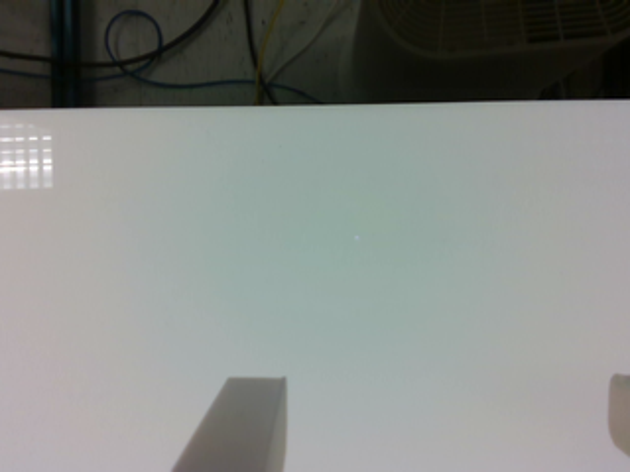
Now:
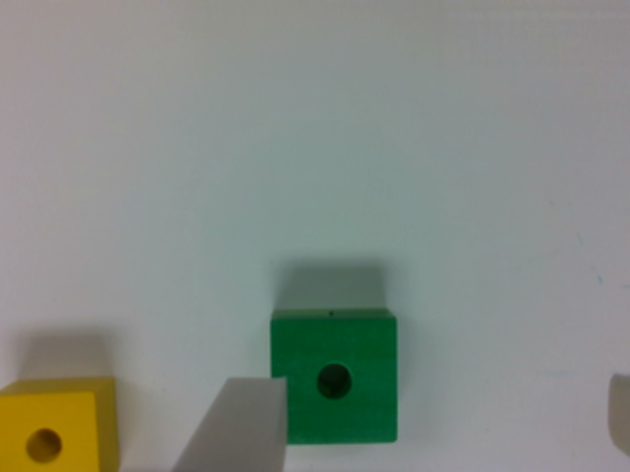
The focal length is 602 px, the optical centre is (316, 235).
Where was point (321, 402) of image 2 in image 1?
out of view
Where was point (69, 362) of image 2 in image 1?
out of view
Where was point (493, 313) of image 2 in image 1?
out of view
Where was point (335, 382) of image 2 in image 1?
out of view
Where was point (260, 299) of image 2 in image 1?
out of view
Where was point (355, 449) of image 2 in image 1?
out of view
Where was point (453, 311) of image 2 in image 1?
out of view
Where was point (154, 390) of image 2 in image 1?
out of view
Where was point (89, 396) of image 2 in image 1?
out of view
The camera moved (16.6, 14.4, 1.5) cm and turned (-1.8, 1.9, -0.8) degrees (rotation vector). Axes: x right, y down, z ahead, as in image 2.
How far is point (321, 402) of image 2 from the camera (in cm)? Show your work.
Same point in image 1: out of view, so can't triangulate
Estimated depth: about 26.9 cm
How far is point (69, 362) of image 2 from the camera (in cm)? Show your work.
Same point in image 1: out of view, so can't triangulate
Estimated depth: about 29.4 cm
